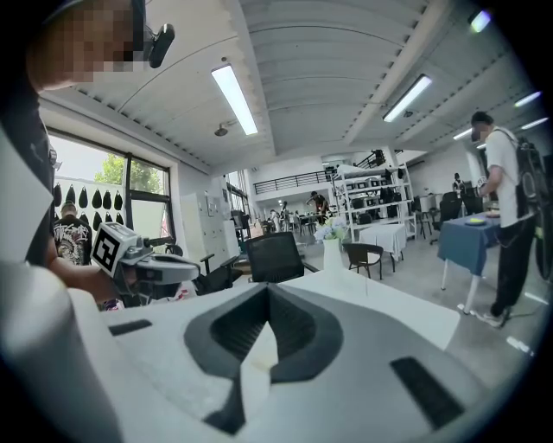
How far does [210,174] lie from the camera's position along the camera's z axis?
3494 mm

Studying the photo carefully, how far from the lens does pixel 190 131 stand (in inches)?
73.28

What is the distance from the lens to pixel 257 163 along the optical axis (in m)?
3.33

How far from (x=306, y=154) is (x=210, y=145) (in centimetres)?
236.4

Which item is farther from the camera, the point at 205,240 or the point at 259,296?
the point at 205,240

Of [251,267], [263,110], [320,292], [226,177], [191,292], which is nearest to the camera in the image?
[320,292]

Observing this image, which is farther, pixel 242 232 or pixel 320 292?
pixel 242 232

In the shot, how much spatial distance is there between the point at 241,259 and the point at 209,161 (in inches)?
115.95

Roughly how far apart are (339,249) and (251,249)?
815 millimetres

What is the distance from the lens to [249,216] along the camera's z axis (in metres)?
4.53

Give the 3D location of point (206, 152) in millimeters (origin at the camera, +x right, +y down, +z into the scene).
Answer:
(-1510, -1624, 2747)

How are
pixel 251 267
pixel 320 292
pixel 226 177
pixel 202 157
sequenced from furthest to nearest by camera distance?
1. pixel 226 177
2. pixel 202 157
3. pixel 251 267
4. pixel 320 292

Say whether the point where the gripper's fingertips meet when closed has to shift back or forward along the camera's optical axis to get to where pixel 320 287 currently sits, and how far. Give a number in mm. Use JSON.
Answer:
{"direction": "forward", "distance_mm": 467}

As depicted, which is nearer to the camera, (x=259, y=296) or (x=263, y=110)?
(x=259, y=296)

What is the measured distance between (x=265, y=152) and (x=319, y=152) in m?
1.43

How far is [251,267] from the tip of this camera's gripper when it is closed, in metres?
1.09

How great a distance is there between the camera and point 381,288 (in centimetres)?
41.7

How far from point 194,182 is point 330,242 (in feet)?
10.80

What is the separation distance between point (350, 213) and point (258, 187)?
307.1cm

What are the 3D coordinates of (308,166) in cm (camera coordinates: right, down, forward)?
(136.0, -188.9, 427.6)

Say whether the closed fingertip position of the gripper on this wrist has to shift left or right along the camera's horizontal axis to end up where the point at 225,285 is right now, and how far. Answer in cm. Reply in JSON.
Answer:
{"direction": "left", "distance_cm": 54.9}

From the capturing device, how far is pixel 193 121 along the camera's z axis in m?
1.67

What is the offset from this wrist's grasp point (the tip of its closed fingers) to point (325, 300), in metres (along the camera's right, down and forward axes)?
(0.041, -0.003, -0.037)

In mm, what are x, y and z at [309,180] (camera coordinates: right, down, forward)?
(1370, -1384, 4291)

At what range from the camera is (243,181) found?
448.2cm

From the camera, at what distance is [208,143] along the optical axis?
2393 millimetres

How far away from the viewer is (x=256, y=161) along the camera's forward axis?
3.32 metres
